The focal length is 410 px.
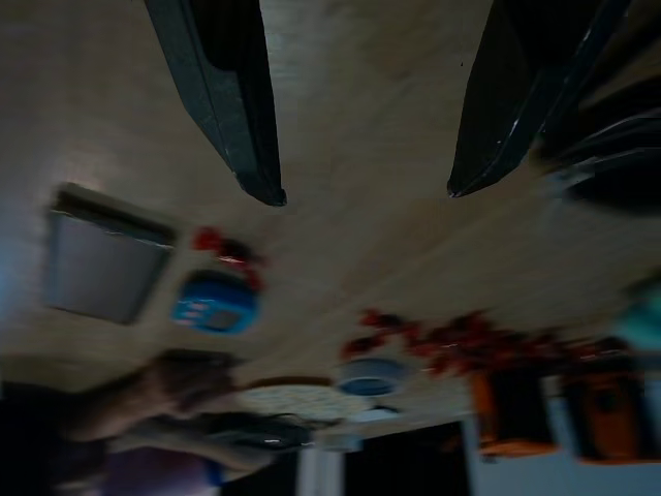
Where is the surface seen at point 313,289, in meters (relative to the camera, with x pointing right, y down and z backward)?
(-0.014, 0.029, -0.314)

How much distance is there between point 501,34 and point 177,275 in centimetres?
26.9

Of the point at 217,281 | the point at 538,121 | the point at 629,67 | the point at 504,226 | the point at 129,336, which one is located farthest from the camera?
the point at 129,336

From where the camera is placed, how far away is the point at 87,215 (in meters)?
0.23

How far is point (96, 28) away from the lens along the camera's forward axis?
14.5cm

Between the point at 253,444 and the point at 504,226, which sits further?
the point at 253,444

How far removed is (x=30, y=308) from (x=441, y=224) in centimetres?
34.5

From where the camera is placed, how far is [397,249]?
0.27 metres

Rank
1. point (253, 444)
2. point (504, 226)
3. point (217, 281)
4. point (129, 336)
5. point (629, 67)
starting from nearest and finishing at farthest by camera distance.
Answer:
1. point (629, 67)
2. point (504, 226)
3. point (217, 281)
4. point (129, 336)
5. point (253, 444)

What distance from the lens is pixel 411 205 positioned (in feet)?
0.75

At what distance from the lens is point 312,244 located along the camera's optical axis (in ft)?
0.86

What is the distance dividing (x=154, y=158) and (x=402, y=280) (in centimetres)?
18.4

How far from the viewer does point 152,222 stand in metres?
0.24

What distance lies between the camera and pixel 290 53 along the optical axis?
153mm

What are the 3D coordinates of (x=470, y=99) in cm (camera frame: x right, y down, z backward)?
(3.2, -3.5, -9.5)

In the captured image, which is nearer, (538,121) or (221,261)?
(538,121)

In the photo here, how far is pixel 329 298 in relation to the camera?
32.6cm

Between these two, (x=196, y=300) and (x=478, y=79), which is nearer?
(x=478, y=79)

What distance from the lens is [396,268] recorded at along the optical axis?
28.6 cm

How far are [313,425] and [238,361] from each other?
0.35 meters

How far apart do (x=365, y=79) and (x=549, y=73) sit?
0.347 feet

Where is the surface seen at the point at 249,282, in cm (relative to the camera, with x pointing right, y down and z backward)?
(-6.1, 2.3, -30.3)

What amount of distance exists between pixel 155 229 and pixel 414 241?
0.16 meters
